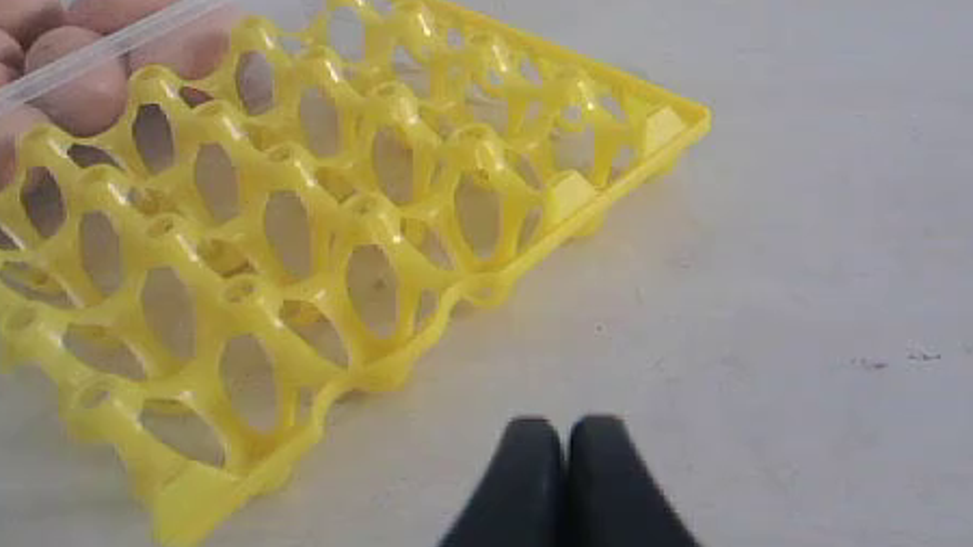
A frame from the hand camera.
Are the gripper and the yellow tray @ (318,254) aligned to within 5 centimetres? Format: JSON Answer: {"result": false}
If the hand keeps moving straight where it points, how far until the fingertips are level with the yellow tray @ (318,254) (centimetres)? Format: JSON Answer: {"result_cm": 23}
